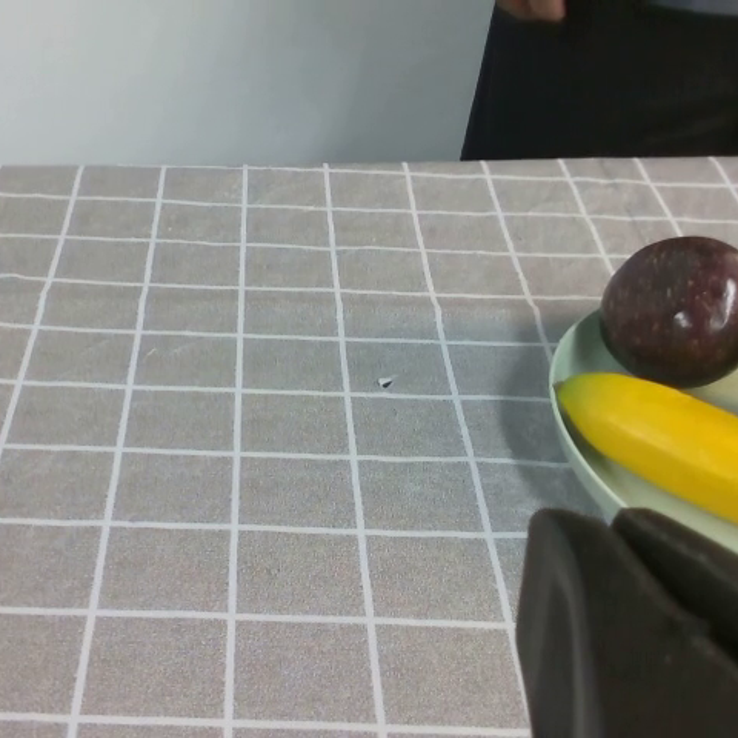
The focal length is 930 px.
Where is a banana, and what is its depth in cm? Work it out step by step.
Position in the image: (669, 437)
Opposite edges: (640, 474), (679, 390)
Apparent size = √((679 − 640)² + (474 − 390)²) = 93 px
True size ≈ 3.8 cm
Depth = focal length × true size / apparent size = 930 × 3.8 / 93 = 38.0 cm
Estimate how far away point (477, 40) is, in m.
0.834
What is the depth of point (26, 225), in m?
0.521
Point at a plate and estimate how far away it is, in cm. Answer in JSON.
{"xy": [614, 488], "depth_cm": 37.8}
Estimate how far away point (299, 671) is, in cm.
31.8
